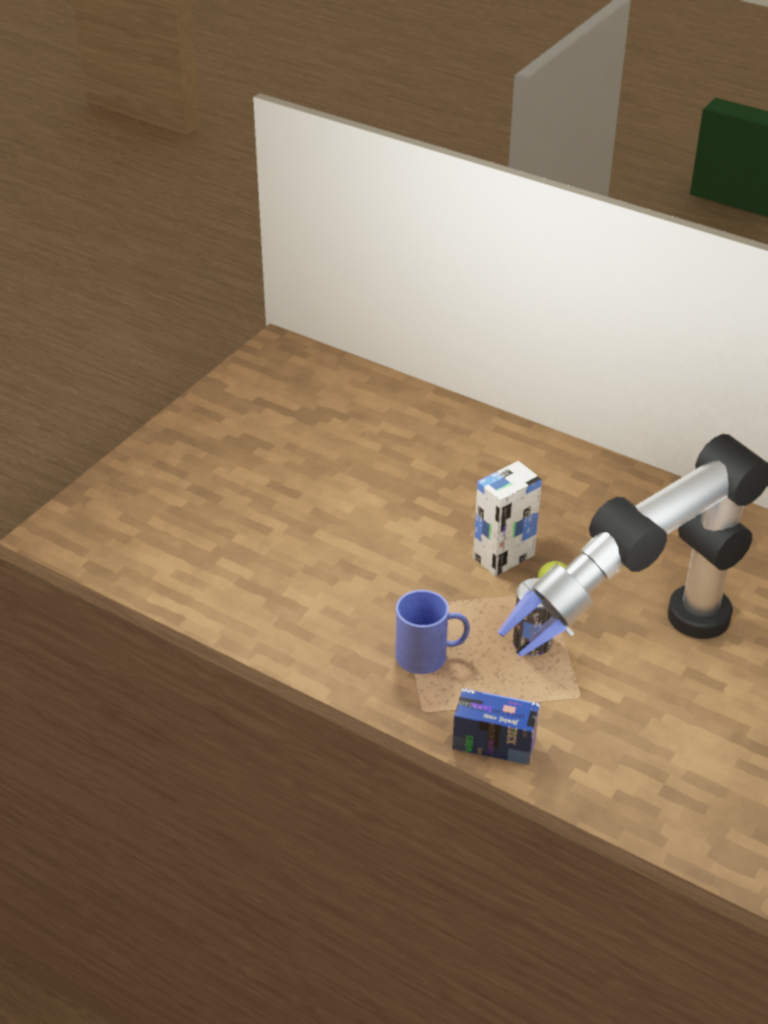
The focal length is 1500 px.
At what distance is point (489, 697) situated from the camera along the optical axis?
231.6 cm

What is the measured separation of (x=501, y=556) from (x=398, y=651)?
0.283 meters

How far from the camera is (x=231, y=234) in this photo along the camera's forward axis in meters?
4.848

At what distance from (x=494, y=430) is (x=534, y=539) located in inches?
14.61

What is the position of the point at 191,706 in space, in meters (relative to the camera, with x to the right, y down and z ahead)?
(-0.249, 0.252, 1.945)

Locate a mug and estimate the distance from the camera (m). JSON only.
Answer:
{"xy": [424, 631], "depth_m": 2.393}

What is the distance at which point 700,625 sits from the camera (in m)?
2.501

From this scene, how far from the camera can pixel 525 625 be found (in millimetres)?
2445

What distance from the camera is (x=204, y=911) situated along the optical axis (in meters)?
2.265

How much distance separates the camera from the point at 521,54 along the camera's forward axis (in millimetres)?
5896

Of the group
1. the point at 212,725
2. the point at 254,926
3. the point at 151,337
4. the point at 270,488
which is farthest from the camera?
the point at 151,337

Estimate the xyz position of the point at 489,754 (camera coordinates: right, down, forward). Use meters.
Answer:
(0.163, 0.375, 2.324)

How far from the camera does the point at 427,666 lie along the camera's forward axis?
244.7 centimetres

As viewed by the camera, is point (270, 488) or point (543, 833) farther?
point (270, 488)

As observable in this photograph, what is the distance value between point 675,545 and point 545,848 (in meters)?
1.110

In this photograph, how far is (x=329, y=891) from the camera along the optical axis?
2.021m

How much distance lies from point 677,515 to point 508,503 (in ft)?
1.143

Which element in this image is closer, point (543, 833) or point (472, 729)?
point (543, 833)
